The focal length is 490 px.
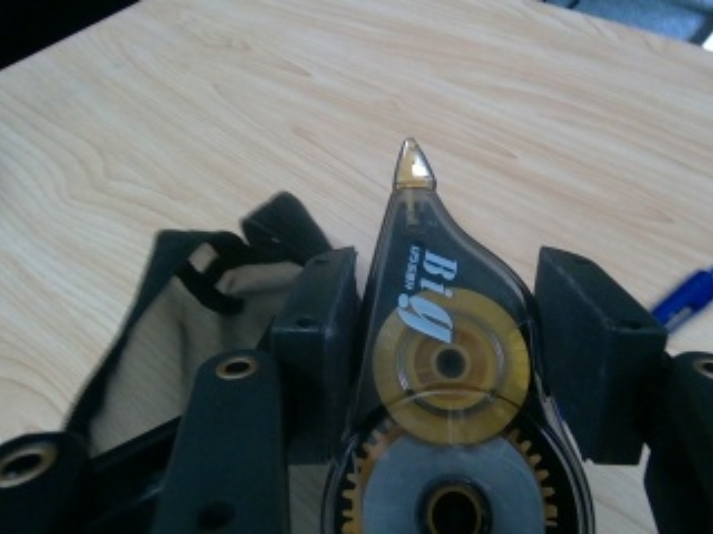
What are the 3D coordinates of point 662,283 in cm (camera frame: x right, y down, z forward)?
(15.7, 0.9, 23.5)

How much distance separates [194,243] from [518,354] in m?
0.15

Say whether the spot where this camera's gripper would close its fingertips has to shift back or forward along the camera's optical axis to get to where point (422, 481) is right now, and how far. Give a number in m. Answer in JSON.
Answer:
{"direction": "back", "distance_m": 0.032}

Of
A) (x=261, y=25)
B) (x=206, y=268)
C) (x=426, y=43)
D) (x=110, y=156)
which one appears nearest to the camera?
(x=206, y=268)

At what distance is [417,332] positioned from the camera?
0.288 ft

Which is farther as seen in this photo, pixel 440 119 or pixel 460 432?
pixel 440 119

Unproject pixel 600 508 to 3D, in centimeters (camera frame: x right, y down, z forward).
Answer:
(9.6, 9.5, 18.1)

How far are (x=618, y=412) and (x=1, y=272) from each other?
13.10 inches

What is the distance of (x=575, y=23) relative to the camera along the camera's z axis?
1.273 ft

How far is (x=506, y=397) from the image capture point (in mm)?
82

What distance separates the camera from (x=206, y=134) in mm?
353

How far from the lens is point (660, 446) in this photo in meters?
0.07

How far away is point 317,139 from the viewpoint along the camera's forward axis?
0.34 m

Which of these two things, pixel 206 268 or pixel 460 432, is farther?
pixel 206 268

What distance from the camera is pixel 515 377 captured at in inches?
3.27

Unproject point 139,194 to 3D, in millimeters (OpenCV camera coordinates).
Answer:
(-138, -46, 322)

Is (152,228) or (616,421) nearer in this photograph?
(616,421)

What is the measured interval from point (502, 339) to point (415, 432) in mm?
23

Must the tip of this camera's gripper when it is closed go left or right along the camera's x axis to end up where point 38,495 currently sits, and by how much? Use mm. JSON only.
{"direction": "left", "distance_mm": 52}

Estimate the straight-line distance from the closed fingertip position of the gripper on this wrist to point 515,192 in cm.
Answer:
19.7

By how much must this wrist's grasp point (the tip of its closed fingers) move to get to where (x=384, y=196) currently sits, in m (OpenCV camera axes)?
(-0.001, -0.049, 0.184)

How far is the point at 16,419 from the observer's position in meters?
0.24

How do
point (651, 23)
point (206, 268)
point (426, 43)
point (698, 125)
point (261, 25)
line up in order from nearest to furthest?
point (206, 268) → point (698, 125) → point (426, 43) → point (261, 25) → point (651, 23)

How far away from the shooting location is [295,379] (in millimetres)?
75

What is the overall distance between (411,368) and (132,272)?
24.0cm

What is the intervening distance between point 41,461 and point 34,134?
39.4 centimetres
